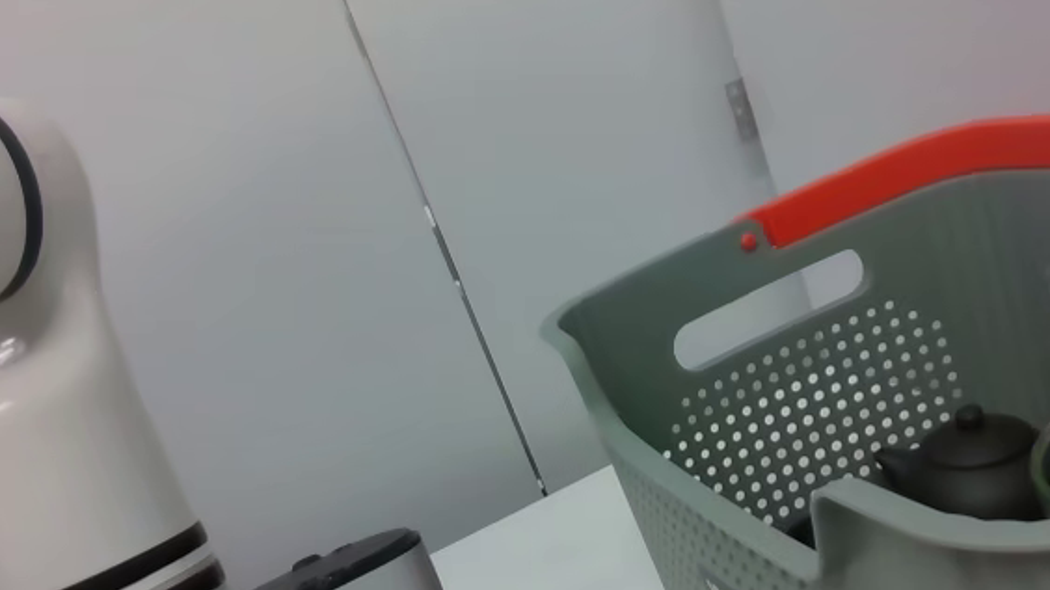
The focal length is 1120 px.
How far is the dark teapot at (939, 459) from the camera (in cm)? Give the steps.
Actual size: about 7.8 cm
Endpoints: (875, 456), (1028, 464)
Size in pixels = sqrt((1028 - 875)^2 + (464 - 456)^2) = 153 px
Distance from the camera = focal length * actual size / size in pixels = 1120 * 7.8 / 153 = 57.1 cm
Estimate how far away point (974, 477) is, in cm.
56.4
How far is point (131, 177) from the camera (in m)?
0.812
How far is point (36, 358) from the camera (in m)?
0.287
